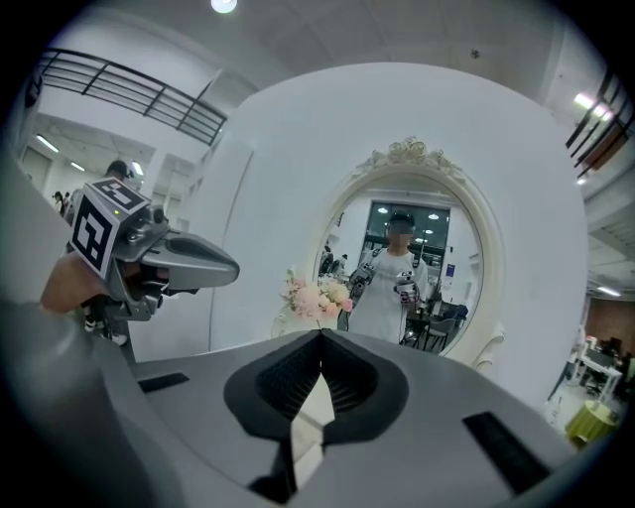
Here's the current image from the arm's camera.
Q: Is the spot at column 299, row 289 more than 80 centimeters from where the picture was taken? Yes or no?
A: no
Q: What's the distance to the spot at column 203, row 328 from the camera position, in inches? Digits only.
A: 34.9
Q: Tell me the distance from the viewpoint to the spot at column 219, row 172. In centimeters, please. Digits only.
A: 79.6
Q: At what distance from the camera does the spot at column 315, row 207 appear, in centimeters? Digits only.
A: 52.4
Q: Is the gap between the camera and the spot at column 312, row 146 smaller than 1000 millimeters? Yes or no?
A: yes
